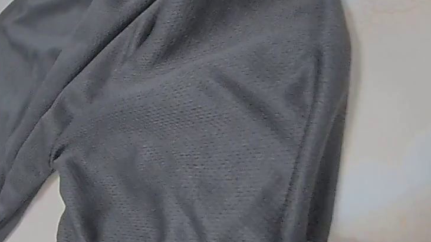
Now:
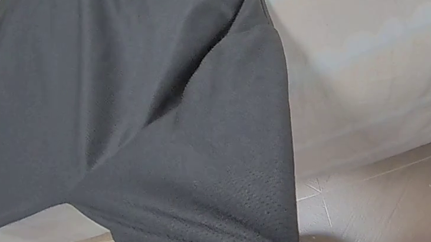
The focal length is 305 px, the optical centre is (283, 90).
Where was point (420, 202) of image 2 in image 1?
out of view
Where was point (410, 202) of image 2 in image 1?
out of view
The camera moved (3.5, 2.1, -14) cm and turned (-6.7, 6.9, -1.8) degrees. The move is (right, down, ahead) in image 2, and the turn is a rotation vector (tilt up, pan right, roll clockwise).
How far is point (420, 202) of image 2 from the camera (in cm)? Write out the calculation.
Same point in image 1: out of view, so can't triangulate
Estimated depth ≈ 54.8 cm
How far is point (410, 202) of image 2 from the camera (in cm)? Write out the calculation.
Same point in image 1: out of view, so can't triangulate
Estimated depth ≈ 55.5 cm
